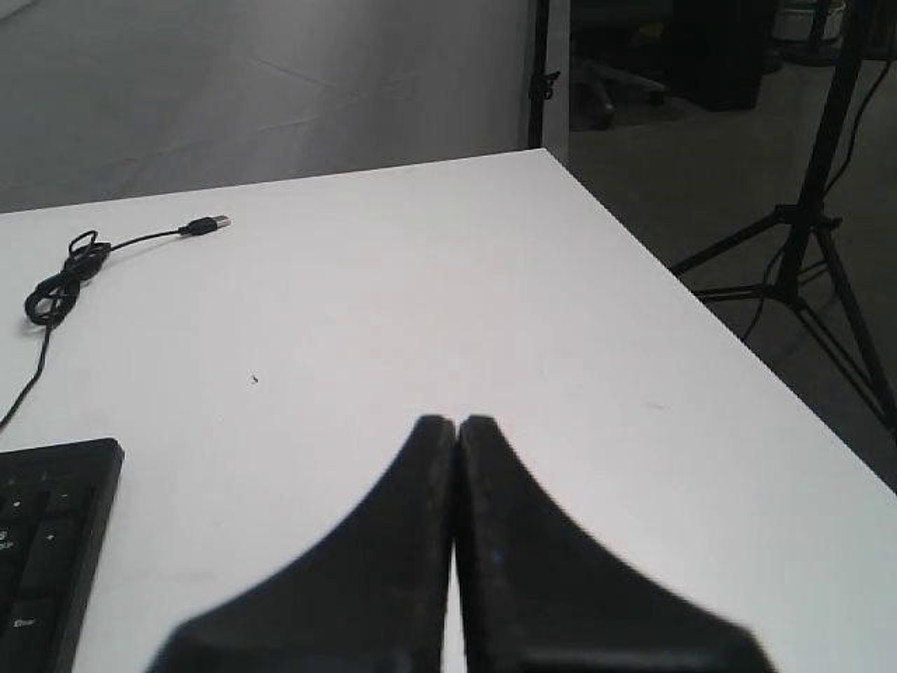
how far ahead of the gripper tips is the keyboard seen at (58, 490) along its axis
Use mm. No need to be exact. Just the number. 168
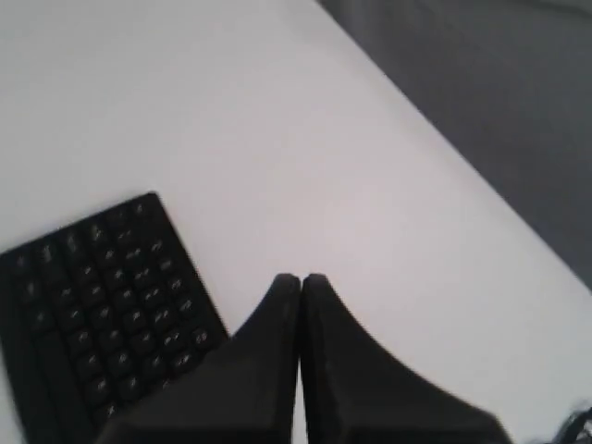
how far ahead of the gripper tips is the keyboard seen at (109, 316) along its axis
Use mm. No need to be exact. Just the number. 203
